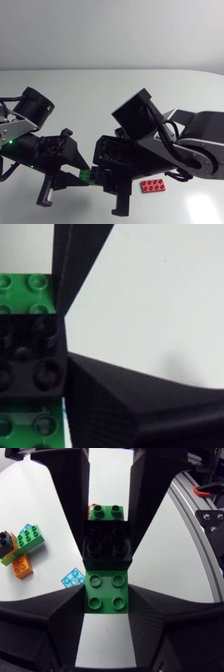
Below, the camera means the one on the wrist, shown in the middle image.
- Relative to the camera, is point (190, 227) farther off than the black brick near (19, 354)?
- yes
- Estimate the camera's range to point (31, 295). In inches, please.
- approx. 4.8 in
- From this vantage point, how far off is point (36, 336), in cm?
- approx. 10.3 cm
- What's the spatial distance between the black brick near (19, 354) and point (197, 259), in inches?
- approx. 11.9 in
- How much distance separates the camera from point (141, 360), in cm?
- approx. 26.5 cm
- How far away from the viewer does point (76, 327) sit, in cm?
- approx. 24.6 cm
